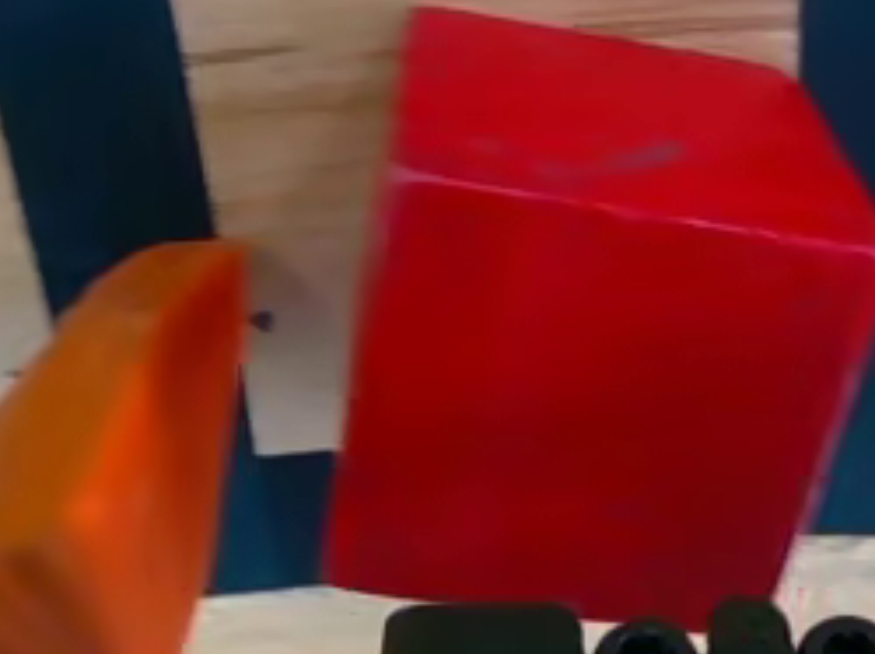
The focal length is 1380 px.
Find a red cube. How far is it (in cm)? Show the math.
Location: (631, 250)
Edge pixels: (364, 293), (857, 376)
Span in pixels = sqrt((857 - 364)^2 + (376 - 293)^2) = 500 px
Physical span: about 3.8 cm
Distance = focal length * physical span / span in pixels = 1380 * 3.8 / 500 = 10.5 cm
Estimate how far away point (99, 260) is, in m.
0.15
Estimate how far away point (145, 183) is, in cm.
14.4
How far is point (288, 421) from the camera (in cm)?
15.8
